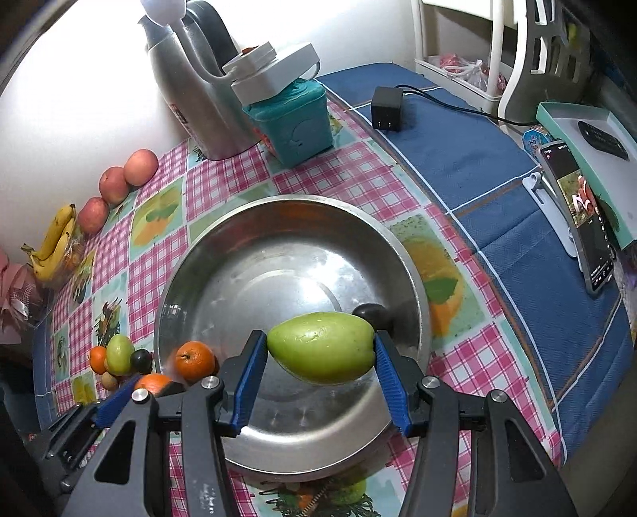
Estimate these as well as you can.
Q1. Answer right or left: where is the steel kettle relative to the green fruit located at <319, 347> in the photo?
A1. left

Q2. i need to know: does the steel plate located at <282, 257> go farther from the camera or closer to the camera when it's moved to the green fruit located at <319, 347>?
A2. closer

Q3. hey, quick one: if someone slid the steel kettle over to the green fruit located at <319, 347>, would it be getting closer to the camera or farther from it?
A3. closer

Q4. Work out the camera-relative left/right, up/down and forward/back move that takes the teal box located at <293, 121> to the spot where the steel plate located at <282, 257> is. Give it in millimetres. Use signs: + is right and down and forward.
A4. [-8, 140, 12]

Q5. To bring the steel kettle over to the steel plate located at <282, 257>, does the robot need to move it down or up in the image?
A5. down

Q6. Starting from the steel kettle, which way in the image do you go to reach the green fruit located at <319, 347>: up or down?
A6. down

